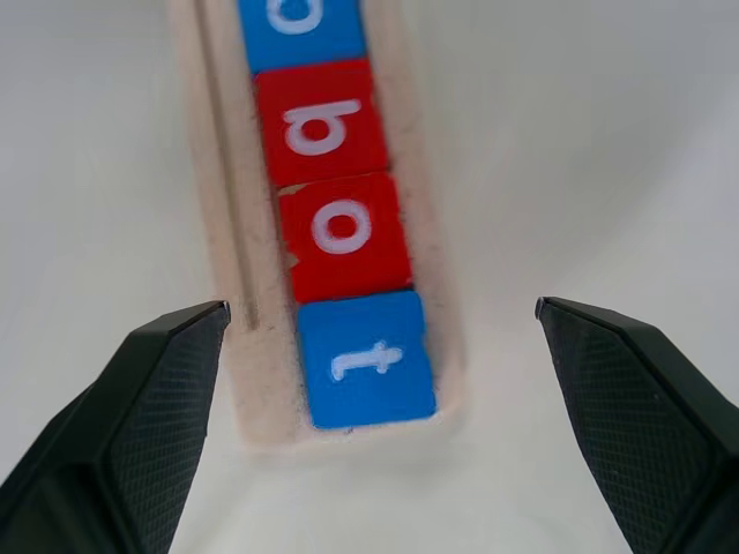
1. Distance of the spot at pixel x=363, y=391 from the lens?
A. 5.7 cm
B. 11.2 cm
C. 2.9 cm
B
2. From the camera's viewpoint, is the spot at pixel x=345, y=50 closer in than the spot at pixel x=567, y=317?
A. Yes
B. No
B
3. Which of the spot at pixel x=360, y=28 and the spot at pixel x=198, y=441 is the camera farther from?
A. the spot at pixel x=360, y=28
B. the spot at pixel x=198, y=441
A
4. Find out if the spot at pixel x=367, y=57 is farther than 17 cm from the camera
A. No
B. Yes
A
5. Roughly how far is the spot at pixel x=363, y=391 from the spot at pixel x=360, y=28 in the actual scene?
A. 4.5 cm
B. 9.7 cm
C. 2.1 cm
B
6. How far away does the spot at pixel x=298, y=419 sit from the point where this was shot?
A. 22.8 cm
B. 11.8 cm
B
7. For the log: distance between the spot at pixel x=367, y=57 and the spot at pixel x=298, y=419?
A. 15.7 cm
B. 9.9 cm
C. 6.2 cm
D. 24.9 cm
B
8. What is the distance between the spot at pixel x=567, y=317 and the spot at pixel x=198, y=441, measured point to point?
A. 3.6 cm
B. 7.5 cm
B
